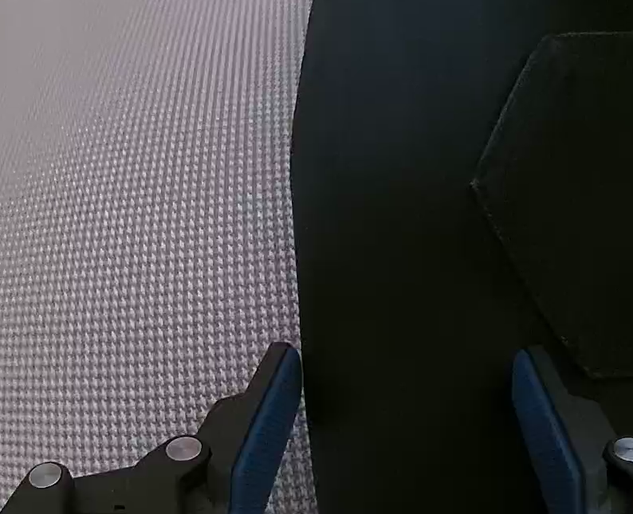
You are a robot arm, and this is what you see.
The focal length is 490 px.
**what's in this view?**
A close-up of a light grey textured woven surface next to a smooth black material with a stitched outline, with gripper fingers at the bottom.

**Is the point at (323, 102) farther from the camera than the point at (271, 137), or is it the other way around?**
The point at (271, 137)

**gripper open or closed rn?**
Open, fingers apart

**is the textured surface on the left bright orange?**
No, the textured surface on the left is light grey with a slight purple tint.

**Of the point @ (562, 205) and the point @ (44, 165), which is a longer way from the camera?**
The point @ (44, 165)

